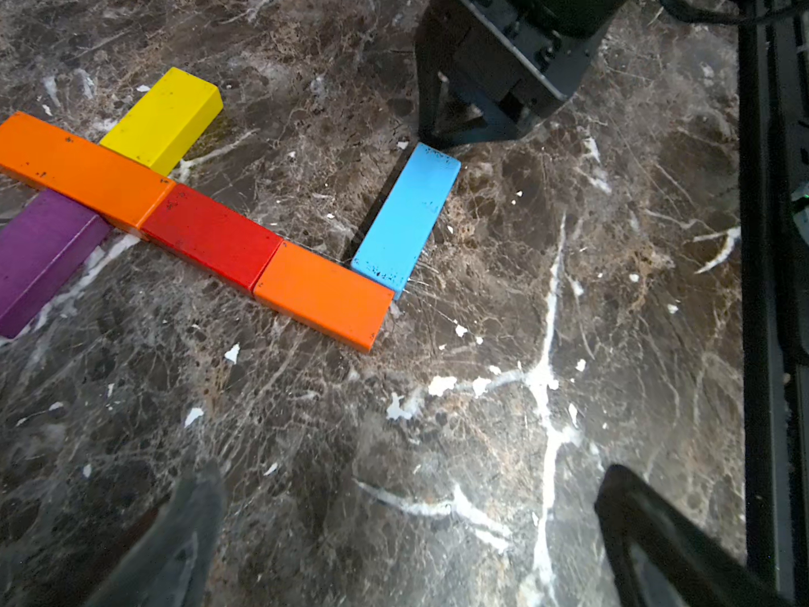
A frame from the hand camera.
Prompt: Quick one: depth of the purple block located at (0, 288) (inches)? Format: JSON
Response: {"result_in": 6.3}

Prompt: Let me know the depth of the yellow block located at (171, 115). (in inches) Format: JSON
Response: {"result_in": 8.1}

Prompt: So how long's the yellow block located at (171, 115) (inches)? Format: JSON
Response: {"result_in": 2.3}

